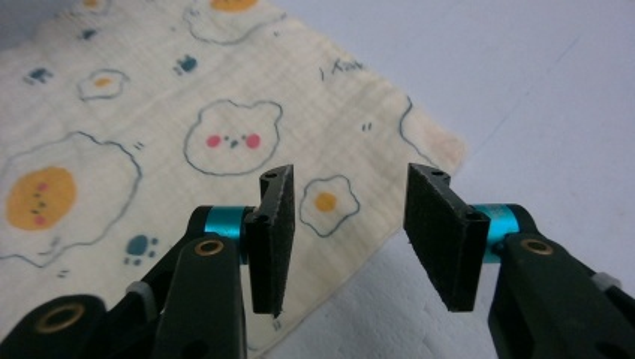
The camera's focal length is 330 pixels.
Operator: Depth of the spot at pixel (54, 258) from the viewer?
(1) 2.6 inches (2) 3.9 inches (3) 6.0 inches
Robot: (3) 6.0 inches
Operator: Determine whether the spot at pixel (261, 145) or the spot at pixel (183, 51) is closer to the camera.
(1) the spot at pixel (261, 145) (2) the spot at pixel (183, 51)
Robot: (1) the spot at pixel (261, 145)
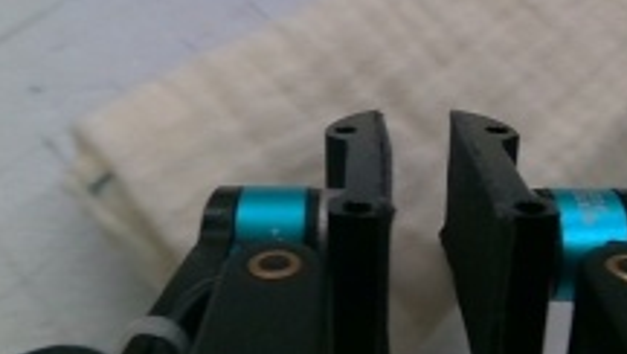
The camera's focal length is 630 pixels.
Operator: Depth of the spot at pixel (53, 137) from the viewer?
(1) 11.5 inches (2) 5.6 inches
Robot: (2) 5.6 inches
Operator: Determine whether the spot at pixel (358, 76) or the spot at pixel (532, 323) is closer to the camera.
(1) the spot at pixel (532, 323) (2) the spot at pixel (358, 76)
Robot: (1) the spot at pixel (532, 323)
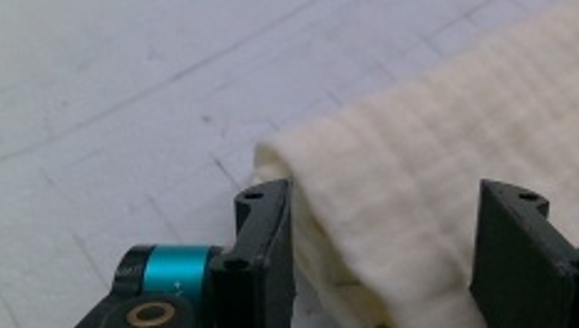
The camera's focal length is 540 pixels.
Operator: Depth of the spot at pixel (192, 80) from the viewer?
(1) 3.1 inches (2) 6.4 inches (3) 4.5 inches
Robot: (2) 6.4 inches
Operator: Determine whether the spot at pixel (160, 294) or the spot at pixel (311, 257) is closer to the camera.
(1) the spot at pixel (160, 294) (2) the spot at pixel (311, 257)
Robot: (1) the spot at pixel (160, 294)
